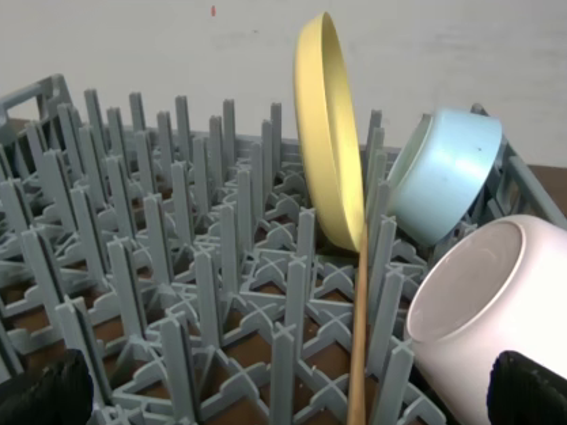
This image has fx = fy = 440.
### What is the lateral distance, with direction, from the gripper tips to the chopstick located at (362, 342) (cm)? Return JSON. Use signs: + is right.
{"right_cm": 4.7}

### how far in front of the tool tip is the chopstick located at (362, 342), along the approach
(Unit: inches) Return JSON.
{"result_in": 5.2}

